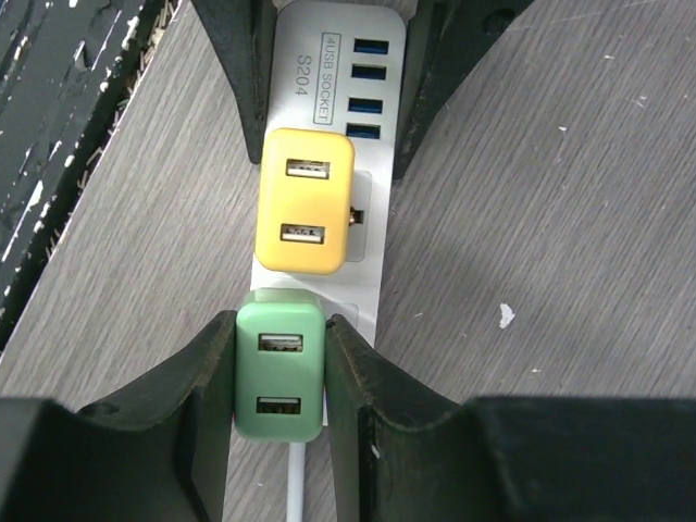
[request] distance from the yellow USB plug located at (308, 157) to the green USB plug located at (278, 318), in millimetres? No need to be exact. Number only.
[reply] 45
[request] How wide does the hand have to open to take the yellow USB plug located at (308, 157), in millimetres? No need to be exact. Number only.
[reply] 25
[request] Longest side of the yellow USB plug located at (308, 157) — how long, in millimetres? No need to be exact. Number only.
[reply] 39
